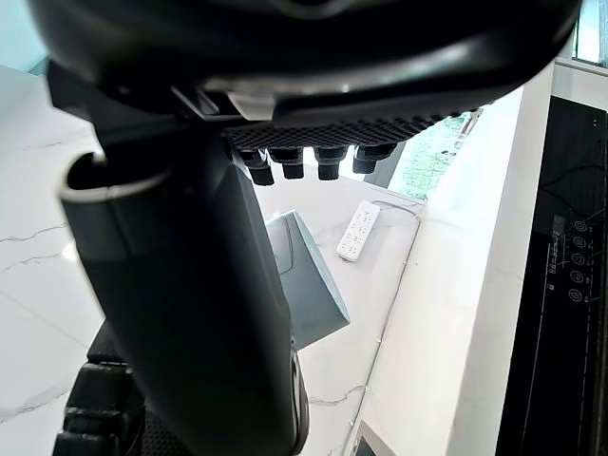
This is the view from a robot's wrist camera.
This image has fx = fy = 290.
How far off is point 392,138 from whoever took this picture? about 3 inches
How far off is point 276,372 from point 392,138? about 3 inches
How much distance separates the camera from point 385,265? about 36 inches
Tell me by how much point 435,409 is farther from the camera than point 115,309. about 11 inches
What's the range from the camera to point 103,388? about 4 inches
I'm trying to tell which is farther from the camera, point 276,372 or point 466,376. point 466,376
